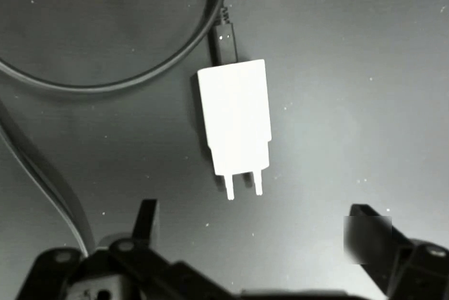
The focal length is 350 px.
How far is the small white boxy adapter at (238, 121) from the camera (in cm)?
22.0
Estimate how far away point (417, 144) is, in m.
0.241
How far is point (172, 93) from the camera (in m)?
0.225
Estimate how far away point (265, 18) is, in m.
0.218
